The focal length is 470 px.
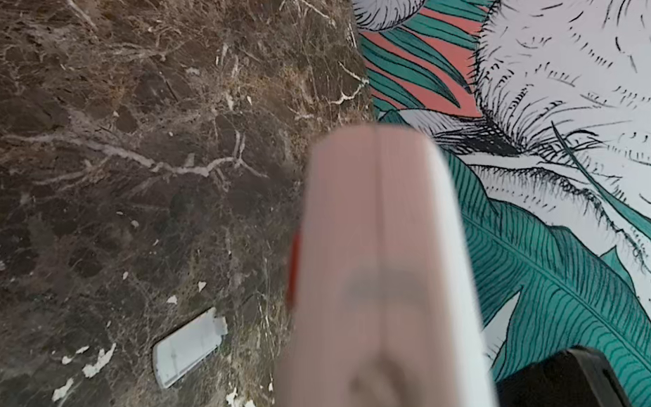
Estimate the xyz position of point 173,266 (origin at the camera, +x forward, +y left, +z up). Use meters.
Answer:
(0.337, 0.099, -0.035)

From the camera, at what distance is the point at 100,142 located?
0.965 feet

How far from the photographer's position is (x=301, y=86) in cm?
53.6

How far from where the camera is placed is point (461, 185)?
796mm

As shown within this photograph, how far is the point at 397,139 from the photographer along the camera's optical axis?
0.05 m

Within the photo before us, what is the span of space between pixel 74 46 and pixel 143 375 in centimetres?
18.5

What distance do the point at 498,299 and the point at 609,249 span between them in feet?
0.62

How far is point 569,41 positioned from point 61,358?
730 millimetres

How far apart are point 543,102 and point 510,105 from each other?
1.97 inches

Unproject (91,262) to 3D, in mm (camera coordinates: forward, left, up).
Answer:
(283, 127, -27)

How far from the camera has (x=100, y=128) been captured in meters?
0.29

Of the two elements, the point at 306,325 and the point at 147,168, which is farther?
the point at 147,168

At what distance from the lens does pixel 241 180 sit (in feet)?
1.36

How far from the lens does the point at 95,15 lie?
0.972 feet

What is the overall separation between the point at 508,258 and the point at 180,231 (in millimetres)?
601

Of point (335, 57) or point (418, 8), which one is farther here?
point (418, 8)

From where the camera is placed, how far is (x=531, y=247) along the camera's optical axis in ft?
2.52

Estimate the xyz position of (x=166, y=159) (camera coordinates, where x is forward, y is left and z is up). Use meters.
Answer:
(0.339, 0.109, 0.032)

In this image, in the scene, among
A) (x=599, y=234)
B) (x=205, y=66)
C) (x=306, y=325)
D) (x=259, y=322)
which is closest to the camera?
(x=306, y=325)

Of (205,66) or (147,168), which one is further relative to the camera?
(205,66)

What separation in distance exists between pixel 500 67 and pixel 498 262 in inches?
11.95

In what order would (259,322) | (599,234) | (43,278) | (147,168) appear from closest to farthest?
(43,278) < (147,168) < (259,322) < (599,234)

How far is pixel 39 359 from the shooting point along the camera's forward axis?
256 millimetres
